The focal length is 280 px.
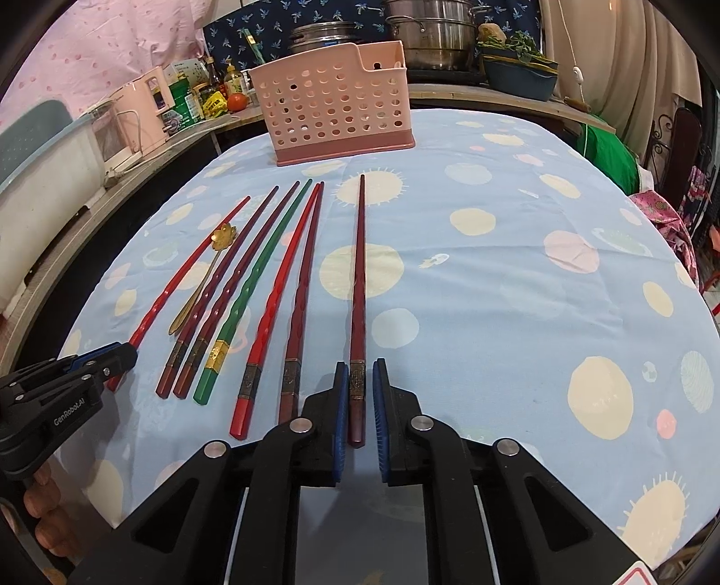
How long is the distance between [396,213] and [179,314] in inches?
7.21

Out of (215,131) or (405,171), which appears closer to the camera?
(405,171)

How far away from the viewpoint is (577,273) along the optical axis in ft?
0.467

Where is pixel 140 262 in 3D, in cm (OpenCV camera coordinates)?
(-25.6, -4.6, 24.4)

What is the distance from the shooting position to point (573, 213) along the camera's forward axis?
7.16 inches

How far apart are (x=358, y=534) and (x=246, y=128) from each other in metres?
0.823

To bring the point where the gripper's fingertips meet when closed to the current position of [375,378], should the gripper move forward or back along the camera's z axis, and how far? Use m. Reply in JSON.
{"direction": "back", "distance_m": 0.022}

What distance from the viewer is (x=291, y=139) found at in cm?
30.3

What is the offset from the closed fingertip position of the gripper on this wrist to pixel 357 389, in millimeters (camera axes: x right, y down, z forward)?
(-3, 3, -8)

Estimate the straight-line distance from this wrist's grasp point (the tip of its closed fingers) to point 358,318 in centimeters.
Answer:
3.4

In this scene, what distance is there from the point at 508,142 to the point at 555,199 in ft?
0.529

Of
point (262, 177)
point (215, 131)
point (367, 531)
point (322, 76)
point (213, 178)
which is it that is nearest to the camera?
point (367, 531)

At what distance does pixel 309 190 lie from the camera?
0.260 meters

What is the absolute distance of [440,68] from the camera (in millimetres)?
577

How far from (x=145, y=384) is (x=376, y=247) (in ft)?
0.611

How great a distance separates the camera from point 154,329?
171 mm

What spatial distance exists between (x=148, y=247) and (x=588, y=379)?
419 millimetres

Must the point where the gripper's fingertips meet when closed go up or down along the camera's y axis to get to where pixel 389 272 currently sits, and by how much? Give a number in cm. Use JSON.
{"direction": "up", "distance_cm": 5.5}

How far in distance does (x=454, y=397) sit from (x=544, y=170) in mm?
277

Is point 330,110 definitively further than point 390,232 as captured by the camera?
Yes

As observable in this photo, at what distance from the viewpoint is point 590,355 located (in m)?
0.109

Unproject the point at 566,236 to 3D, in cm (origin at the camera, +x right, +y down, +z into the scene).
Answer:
(15.5, -5.0, 16.5)

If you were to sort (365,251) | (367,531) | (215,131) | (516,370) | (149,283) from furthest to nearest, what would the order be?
(215,131) > (149,283) > (365,251) > (516,370) > (367,531)

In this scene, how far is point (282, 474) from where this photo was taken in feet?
0.185

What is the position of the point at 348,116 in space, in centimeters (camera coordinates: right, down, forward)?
(-1.7, -21.8, 27.6)

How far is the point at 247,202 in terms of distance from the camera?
0.270 meters

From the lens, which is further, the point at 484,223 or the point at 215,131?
the point at 215,131
